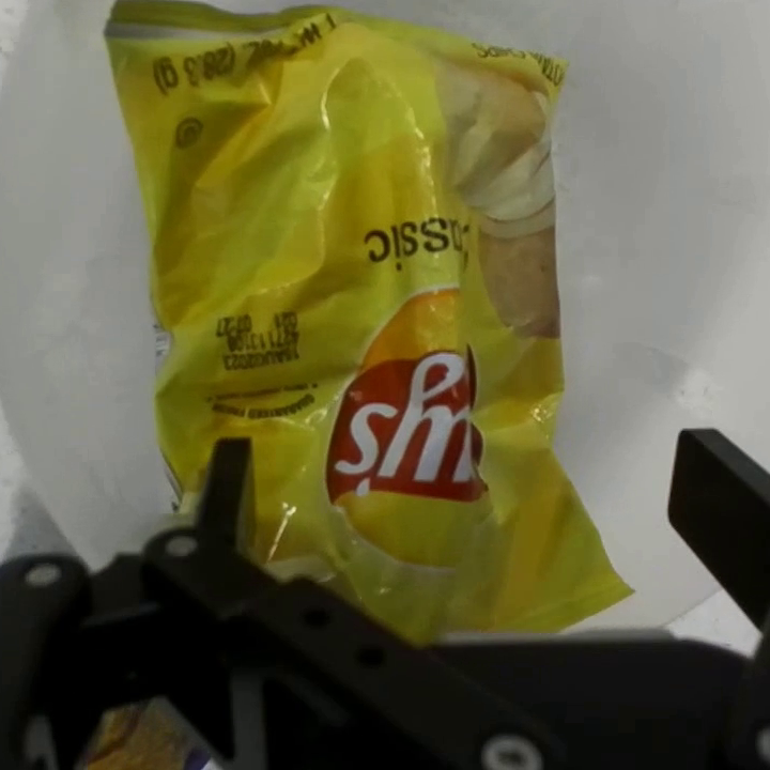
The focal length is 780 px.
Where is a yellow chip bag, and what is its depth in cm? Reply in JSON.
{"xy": [336, 126], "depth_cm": 16.3}
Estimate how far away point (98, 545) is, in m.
0.245
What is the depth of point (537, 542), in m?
0.188
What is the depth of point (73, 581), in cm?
10.6
